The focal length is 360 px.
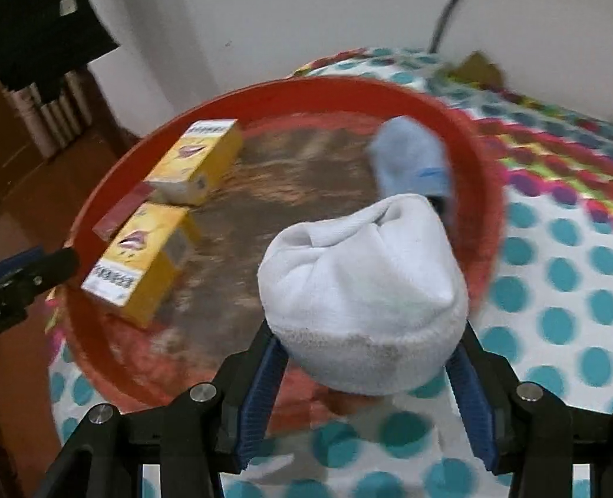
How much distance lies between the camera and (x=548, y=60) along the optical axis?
26.5 centimetres

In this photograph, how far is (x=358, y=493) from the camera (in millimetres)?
137

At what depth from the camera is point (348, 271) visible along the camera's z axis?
0.092 metres

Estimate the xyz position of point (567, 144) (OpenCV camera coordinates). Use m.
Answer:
(0.226, -0.092, 0.247)

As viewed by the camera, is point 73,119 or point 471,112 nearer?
point 471,112

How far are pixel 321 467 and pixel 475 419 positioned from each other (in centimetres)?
10.3

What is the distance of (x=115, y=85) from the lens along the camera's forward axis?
137.8 centimetres

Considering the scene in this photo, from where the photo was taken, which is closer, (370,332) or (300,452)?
(370,332)

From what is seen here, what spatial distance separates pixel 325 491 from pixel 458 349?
0.103 metres

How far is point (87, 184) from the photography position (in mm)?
1609

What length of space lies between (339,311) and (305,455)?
106mm

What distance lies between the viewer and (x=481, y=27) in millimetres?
295

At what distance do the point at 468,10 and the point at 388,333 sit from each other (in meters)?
0.368

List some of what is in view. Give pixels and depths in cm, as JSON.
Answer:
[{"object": "white sock", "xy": [362, 290], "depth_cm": 8.9}, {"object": "red tray", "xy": [94, 207], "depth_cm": 27.5}, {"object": "polka-dot cloth", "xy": [572, 277], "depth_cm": 17.5}]

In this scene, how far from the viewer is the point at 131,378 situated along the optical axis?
19.8 centimetres

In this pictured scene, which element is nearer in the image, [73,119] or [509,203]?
[509,203]

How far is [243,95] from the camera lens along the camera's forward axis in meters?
0.343

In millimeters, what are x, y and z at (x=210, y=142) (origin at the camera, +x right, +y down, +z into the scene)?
(-85, -90, 297)
